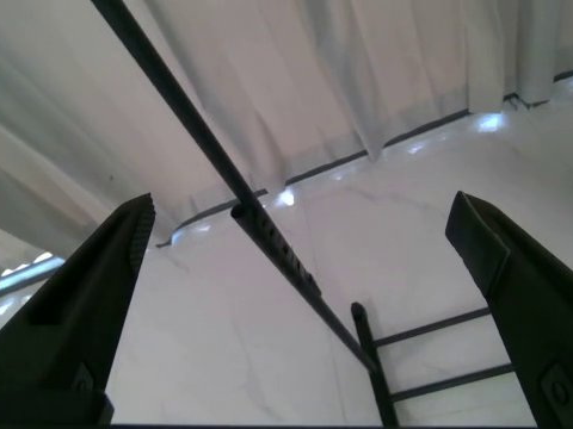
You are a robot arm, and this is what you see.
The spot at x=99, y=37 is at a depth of 1.03 meters.
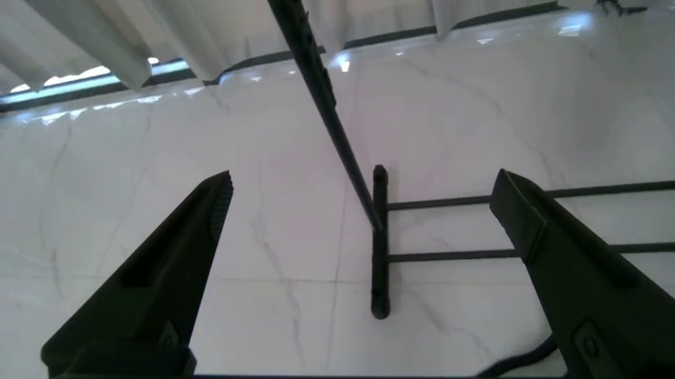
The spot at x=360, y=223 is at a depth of 0.91 meters.
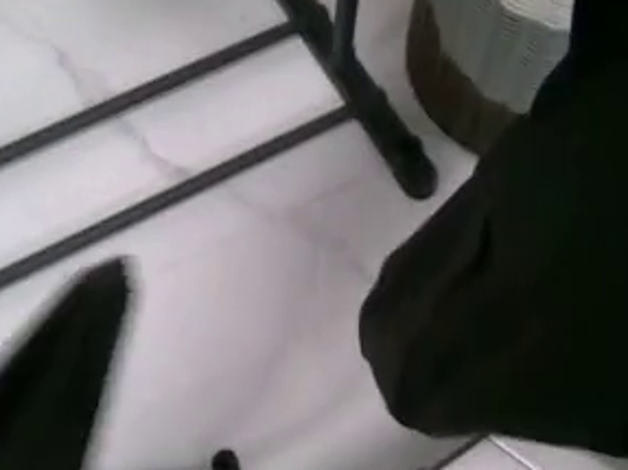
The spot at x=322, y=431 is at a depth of 0.72 meters.
